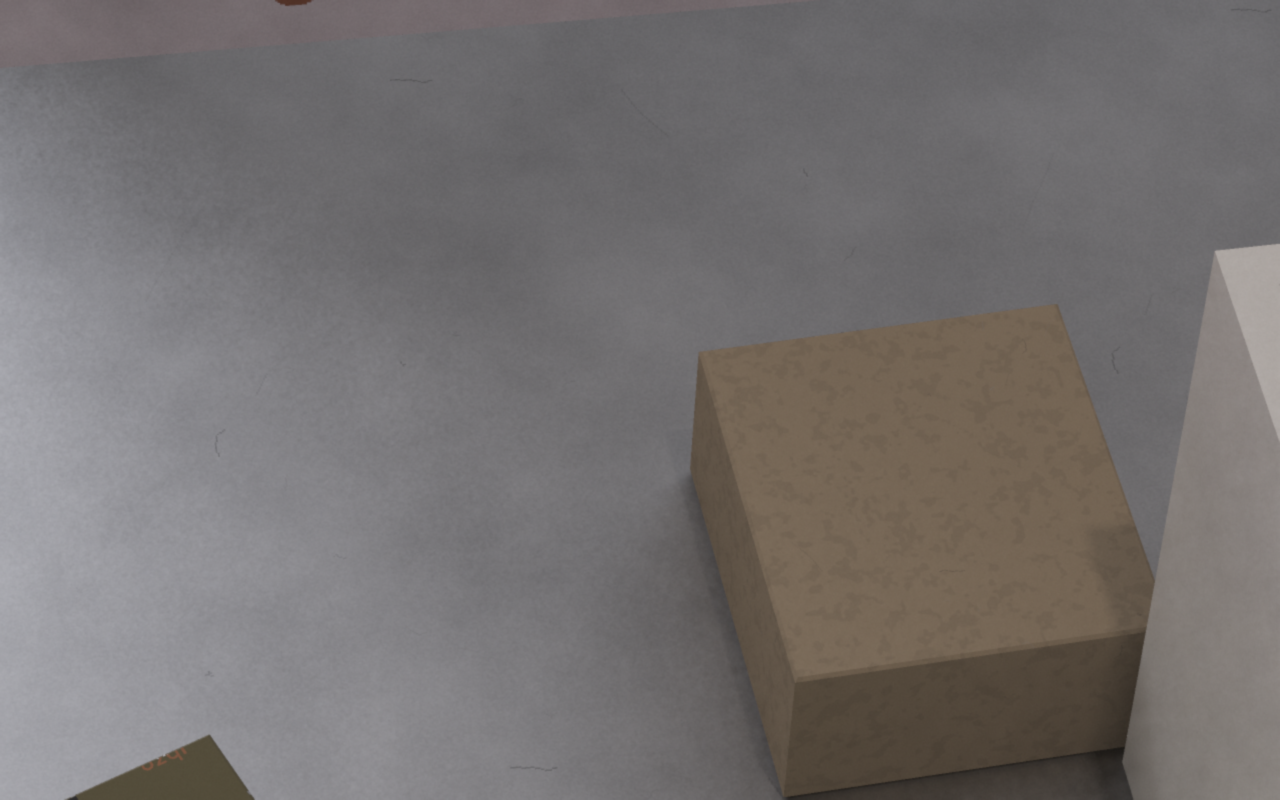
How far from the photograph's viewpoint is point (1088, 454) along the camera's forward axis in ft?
3.919

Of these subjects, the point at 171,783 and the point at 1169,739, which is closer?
the point at 171,783

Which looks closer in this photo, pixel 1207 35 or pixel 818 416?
pixel 818 416

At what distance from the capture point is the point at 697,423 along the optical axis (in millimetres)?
1225

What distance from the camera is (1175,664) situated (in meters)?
1.134

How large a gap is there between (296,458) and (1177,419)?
20.9 cm

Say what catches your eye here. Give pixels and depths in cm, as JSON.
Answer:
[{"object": "box", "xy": [921, 547], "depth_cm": 117.5}]

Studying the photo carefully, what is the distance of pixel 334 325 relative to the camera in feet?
4.161

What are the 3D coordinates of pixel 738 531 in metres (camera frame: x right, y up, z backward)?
(0.022, -0.030, -1.192)

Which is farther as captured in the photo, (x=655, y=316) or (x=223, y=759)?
(x=655, y=316)

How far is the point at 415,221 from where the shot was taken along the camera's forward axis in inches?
50.84

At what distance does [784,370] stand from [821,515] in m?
0.043

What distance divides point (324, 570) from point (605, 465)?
2.86 inches

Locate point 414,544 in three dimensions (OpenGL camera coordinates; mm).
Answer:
(-52, -33, -1225)

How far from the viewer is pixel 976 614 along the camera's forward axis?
1163 millimetres

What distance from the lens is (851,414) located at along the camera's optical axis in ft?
3.935

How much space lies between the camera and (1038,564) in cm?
117.3

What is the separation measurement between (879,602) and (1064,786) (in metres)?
0.064
